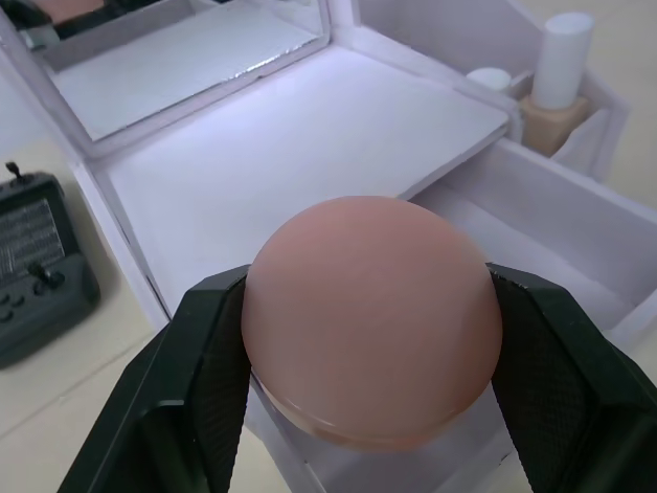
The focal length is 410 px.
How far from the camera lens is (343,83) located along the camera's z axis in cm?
22.7

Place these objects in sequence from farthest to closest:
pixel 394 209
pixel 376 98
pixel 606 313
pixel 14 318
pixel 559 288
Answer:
pixel 14 318 → pixel 376 98 → pixel 606 313 → pixel 394 209 → pixel 559 288

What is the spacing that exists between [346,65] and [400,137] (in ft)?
0.255

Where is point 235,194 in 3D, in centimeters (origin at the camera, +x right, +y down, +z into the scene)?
(-4.1, -2.4, 18.5)

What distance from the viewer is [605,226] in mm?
154

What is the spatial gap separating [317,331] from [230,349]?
0.017 meters

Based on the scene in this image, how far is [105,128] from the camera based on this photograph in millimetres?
225

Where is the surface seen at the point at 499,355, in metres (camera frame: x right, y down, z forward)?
(0.036, 0.023, 0.086)

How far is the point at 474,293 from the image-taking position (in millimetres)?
88

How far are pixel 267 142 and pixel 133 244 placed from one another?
8.0cm

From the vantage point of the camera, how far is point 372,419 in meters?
0.076

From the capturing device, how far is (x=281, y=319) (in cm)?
8.6

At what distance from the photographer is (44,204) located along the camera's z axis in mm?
362

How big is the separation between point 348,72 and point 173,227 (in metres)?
0.131

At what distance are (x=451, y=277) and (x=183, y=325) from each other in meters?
0.055

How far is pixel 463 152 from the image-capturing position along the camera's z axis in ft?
0.567

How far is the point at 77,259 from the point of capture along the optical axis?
0.296 meters

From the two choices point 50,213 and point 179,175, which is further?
point 50,213

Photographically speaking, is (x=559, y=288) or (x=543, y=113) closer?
(x=559, y=288)

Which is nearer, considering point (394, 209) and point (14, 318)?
point (394, 209)

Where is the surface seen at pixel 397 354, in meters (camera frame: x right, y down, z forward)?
(0.013, 0.021, 0.081)

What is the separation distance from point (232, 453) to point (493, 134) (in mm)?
160

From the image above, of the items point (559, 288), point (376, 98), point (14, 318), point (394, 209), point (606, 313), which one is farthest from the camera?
point (14, 318)
